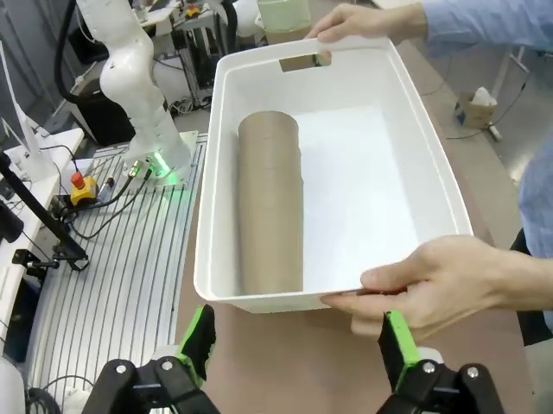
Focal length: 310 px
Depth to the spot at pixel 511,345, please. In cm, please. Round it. Close to 39 cm.
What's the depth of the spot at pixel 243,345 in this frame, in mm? 451 mm from the camera.
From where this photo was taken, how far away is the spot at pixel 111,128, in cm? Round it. The spot at pixel 111,128 sits about 202 cm away.
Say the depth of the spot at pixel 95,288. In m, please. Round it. The spot at pixel 95,288 sits about 0.67 m away.
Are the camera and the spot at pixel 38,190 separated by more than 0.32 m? Yes
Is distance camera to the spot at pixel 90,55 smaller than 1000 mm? No
